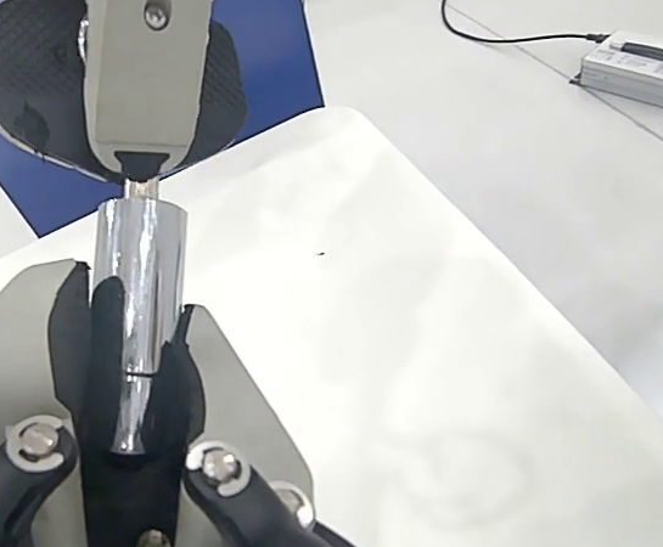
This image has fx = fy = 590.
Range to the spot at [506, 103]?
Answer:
about 1.606 metres
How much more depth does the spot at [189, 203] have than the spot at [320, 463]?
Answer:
about 0.215 metres
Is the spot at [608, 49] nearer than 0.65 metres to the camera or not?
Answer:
no
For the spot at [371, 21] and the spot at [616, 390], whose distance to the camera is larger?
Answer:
the spot at [371, 21]
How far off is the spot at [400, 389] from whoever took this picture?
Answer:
about 0.432 metres
